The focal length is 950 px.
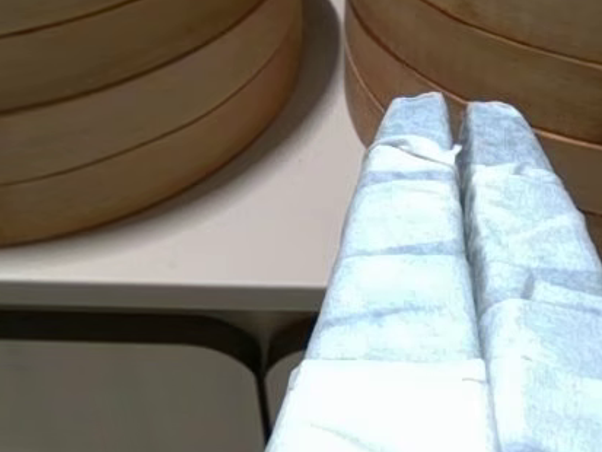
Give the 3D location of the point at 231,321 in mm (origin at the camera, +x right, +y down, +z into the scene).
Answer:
(-30, 41, 417)

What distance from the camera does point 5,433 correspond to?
478 millimetres

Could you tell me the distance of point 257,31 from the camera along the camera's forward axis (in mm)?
413

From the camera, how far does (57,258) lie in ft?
1.35

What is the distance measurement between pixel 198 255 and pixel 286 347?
55 millimetres

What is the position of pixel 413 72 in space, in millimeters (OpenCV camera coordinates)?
(44, -60, 367)

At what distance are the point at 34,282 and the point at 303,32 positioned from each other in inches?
7.70

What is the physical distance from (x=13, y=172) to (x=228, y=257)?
0.302ft

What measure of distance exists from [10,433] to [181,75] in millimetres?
207

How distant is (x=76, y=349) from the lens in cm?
42.1

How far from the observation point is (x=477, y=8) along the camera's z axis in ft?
1.05

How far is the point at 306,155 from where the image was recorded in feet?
1.43

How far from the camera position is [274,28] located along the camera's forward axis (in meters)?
0.43

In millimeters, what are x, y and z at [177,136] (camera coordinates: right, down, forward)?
(-52, -38, 405)

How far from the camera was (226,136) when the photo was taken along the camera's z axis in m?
0.43

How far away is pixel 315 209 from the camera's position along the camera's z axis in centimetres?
41.4
